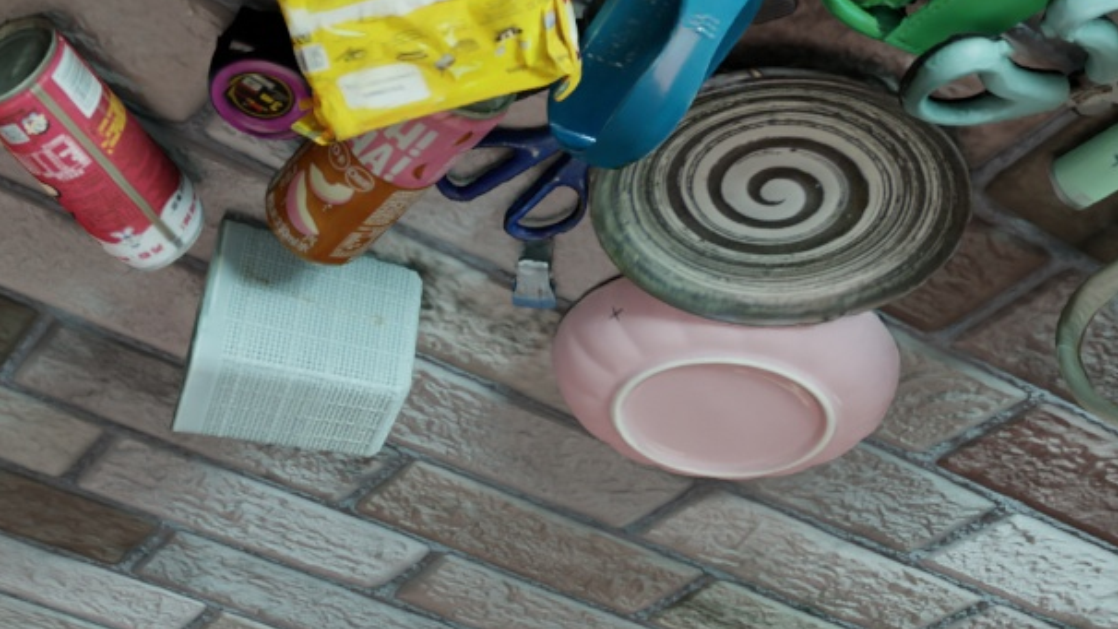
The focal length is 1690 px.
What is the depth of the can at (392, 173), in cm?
77.6
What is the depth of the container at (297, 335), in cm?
88.7
